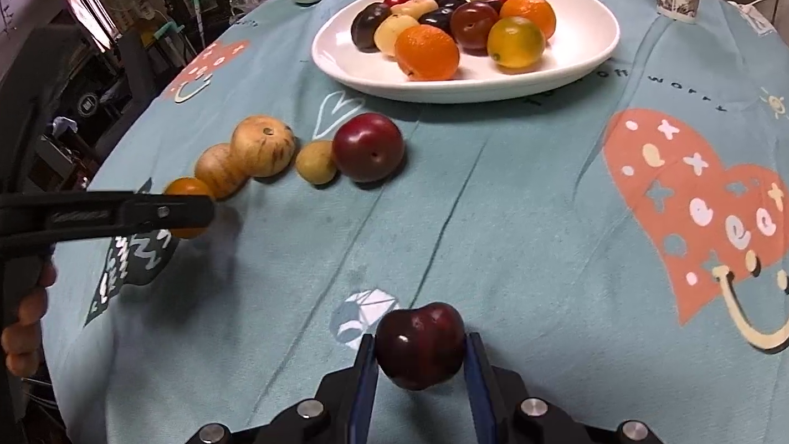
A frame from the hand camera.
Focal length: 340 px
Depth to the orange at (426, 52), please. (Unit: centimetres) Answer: 18.4 cm
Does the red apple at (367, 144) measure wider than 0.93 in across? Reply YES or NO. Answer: YES
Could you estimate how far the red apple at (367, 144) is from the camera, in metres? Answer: 0.170 m
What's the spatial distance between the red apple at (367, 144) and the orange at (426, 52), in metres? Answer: 0.076 m
